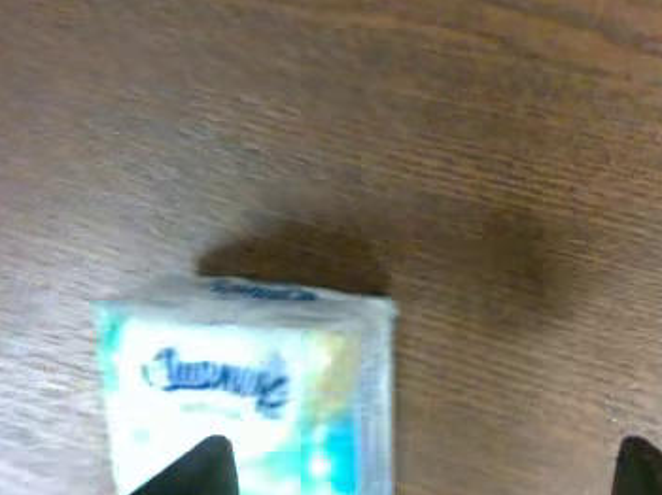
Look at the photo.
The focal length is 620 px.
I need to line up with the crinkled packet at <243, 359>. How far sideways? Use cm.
3.0 cm to the left

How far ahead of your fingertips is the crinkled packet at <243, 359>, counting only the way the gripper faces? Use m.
0.017 m

